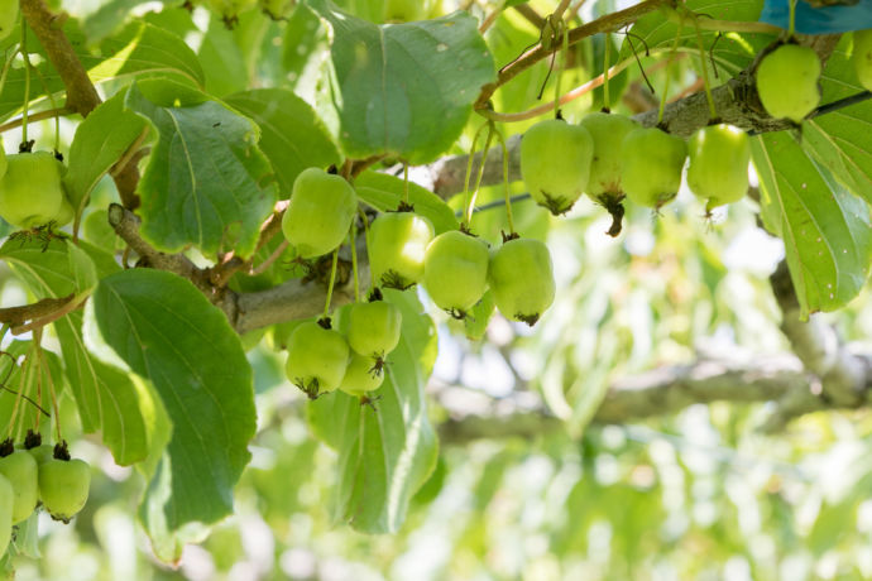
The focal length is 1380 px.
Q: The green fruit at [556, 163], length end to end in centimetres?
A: 2.6 centimetres
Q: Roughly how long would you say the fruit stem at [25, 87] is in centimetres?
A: 3.6 centimetres
